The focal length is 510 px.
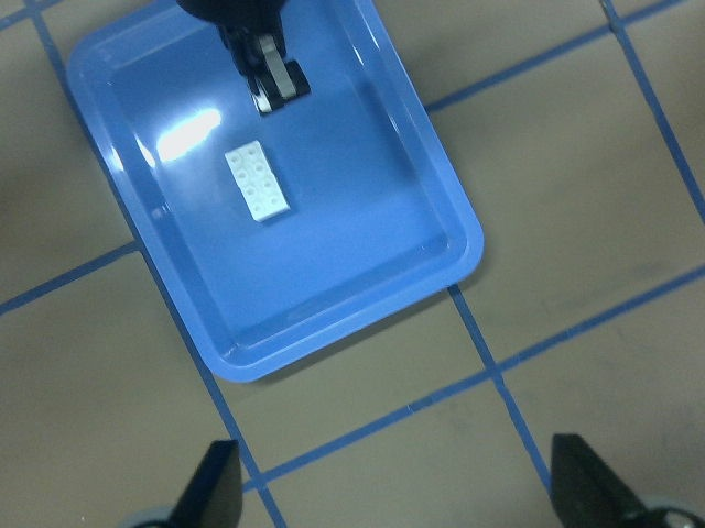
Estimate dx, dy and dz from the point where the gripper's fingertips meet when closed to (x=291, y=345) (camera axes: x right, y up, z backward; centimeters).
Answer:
(-6.8, -1.5, -29.5)

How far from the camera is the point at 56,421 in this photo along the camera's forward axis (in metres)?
0.483

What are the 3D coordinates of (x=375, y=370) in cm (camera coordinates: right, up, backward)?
(2.0, -10.3, -49.5)

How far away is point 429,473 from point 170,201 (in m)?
0.360

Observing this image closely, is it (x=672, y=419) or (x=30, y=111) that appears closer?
(x=30, y=111)

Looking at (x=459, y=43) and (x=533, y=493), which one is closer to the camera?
(x=459, y=43)

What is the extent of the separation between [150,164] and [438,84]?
0.269 meters

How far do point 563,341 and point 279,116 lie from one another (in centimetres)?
34.4

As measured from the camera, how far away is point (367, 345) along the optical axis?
49.1 cm

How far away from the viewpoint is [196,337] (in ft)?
1.478

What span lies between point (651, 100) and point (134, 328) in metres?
0.526

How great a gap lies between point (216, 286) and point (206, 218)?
0.063 metres

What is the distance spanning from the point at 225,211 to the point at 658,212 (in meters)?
0.408

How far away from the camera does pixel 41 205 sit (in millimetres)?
458

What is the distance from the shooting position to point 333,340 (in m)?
0.460

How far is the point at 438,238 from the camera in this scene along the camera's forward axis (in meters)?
0.479

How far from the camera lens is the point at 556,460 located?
140 mm

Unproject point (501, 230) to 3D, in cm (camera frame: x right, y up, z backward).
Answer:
(13.9, 3.2, -48.4)

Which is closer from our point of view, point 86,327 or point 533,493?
point 86,327

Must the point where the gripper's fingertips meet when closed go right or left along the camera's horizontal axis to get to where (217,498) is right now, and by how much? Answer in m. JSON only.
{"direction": "left", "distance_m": 0.044}

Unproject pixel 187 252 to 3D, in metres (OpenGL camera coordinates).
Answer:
(-0.153, 0.011, -0.468)

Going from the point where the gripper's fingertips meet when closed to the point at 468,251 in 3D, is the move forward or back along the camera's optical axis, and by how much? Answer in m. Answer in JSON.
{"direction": "forward", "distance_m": 0.296}

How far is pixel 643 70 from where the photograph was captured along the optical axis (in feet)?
1.549

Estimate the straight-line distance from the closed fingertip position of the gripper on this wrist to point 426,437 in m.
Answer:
0.367

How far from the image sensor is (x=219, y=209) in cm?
46.6
